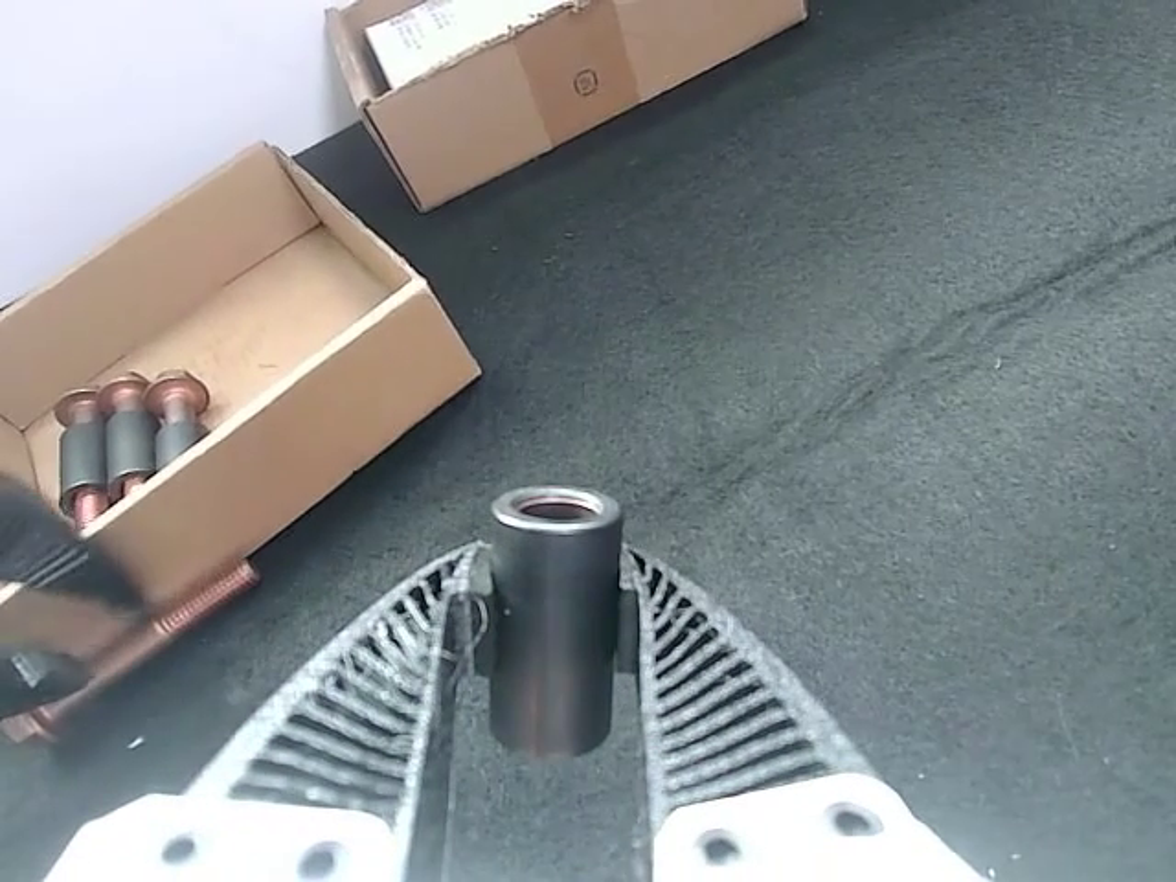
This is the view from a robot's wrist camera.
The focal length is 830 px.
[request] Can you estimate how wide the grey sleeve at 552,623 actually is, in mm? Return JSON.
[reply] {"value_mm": 19}
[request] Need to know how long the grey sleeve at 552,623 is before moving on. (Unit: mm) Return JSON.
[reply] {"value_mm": 40}
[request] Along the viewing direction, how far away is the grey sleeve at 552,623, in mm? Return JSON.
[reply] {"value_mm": 119}
